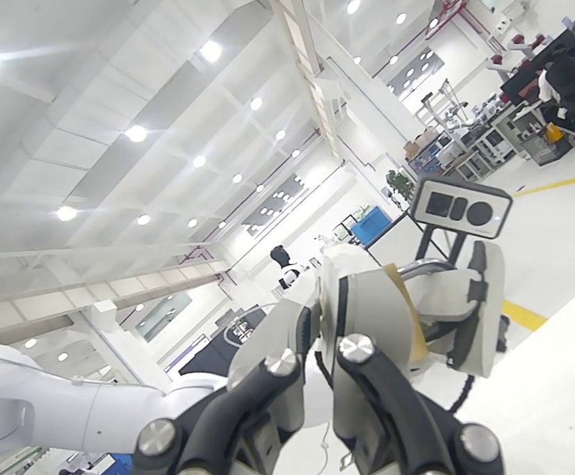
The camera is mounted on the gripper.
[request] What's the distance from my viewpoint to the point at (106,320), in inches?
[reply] Depth: 199.4in.
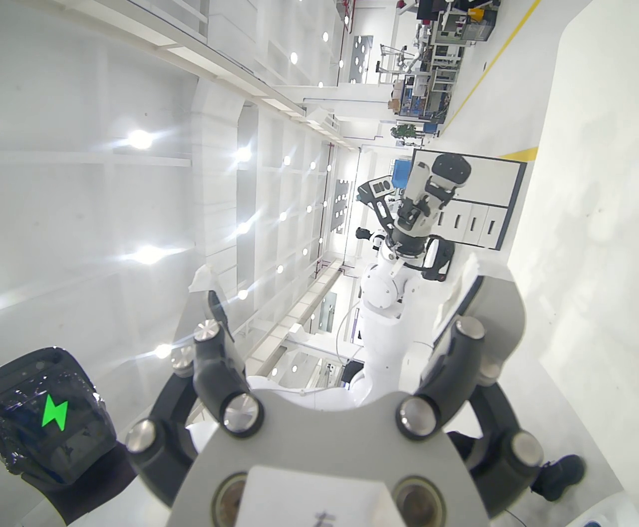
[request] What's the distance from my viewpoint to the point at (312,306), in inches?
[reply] Depth: 264.2in.
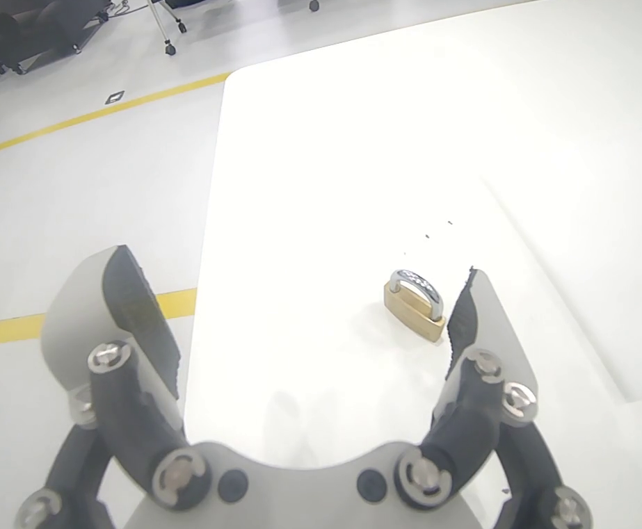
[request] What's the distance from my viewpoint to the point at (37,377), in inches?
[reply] Depth: 42.3in.
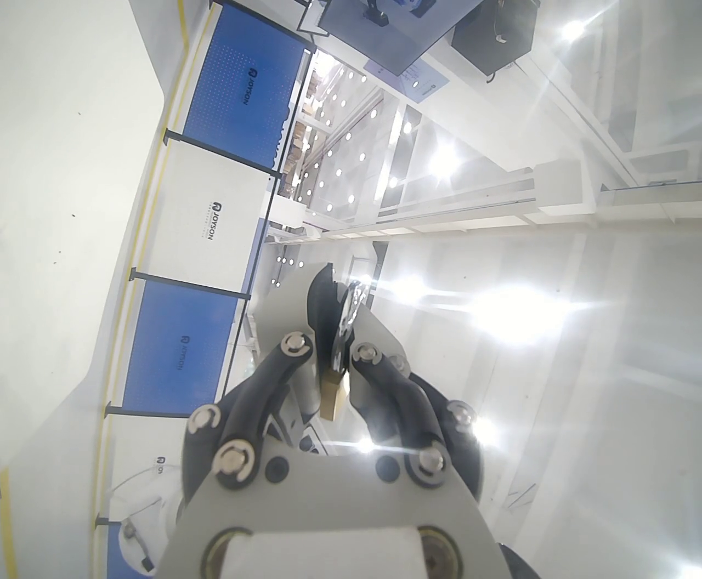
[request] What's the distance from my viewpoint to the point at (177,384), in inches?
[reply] Depth: 115.6in.
